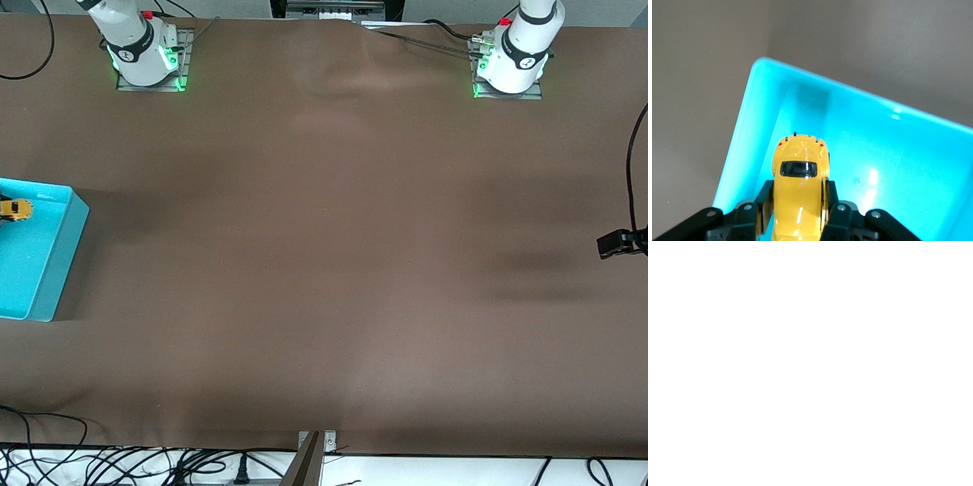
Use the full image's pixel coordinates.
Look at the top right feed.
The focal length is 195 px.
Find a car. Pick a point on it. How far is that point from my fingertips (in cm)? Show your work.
Where the fingertips would meet: at (801, 192), depth ≈ 16.4 cm
Car: at (800, 194), depth ≈ 13.8 cm
Forward = object depth - fingertip depth = 13.8 - 16.4 = -2.6 cm
Right of the fingertips ≈ 0.2 cm
Down from the fingertips ≈ -0.8 cm
Total distance = √(forward² + right² + down²) = √((-2.6)² + 0.2² + (-0.8)²) = 2.7 cm
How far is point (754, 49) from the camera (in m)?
0.302
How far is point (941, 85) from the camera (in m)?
0.262
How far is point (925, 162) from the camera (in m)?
0.274
